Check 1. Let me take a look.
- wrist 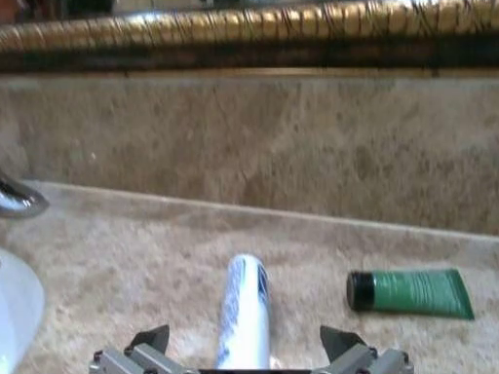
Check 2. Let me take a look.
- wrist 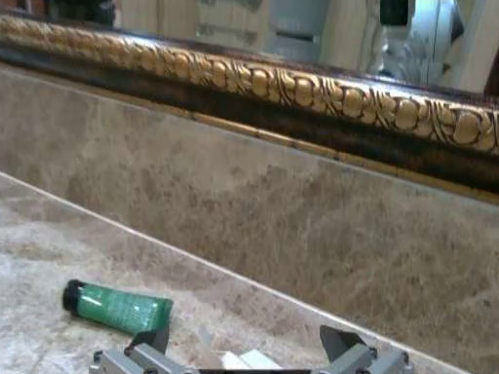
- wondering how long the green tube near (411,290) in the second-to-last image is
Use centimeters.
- 10.3 cm
